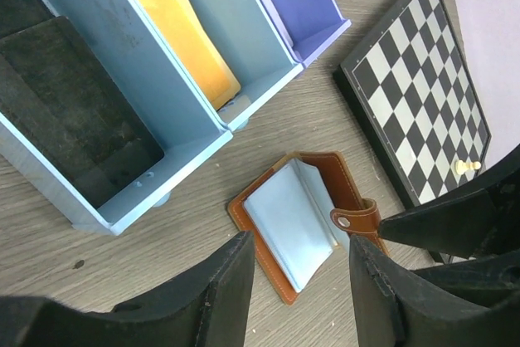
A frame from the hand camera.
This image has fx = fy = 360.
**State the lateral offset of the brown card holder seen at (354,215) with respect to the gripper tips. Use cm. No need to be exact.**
right by 4 centimeters

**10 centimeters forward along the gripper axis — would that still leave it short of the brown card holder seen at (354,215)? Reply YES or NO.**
NO

